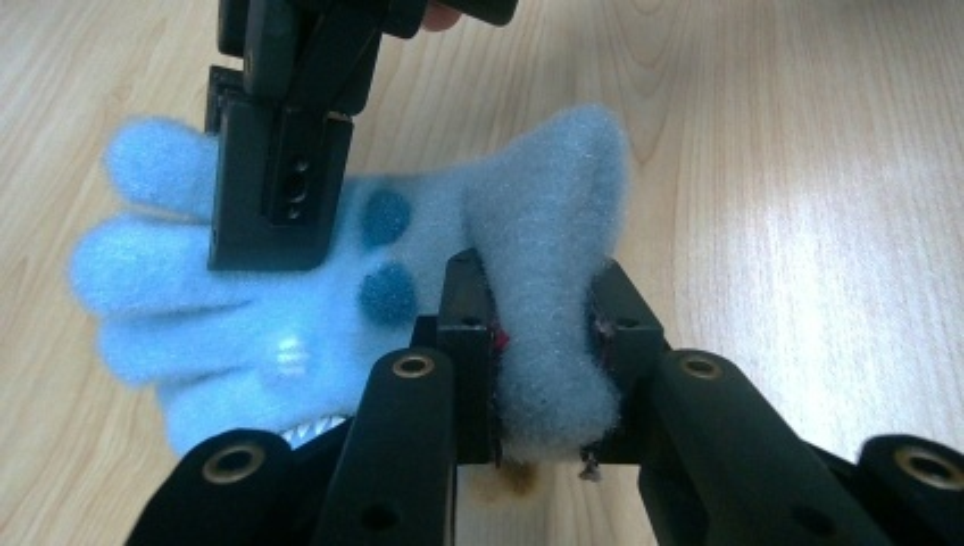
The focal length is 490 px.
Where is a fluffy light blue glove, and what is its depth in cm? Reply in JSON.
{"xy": [228, 367], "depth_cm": 12.6}
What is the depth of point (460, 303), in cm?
8.4
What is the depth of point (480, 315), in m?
0.080
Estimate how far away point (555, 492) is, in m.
0.136
